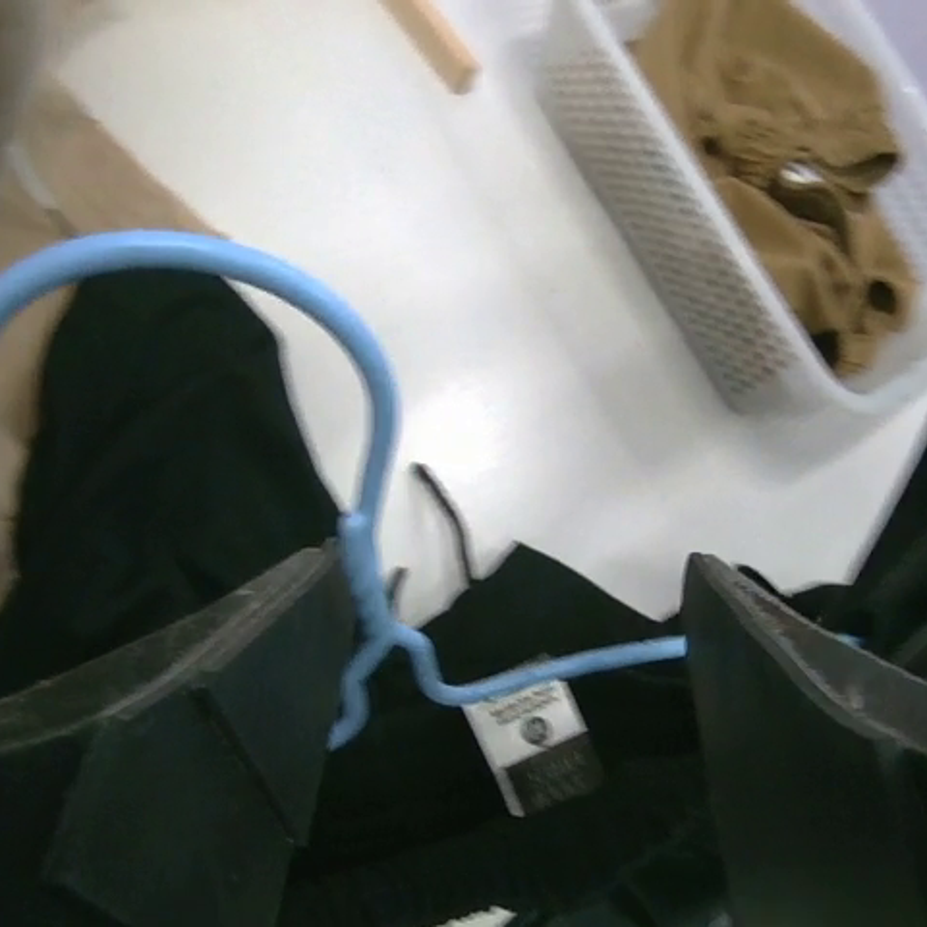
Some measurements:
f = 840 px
the white basket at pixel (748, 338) horizontal offset from tool tip - Right: 4.9 inches
fingertip advance needed to reach the white basket - 11.7 inches
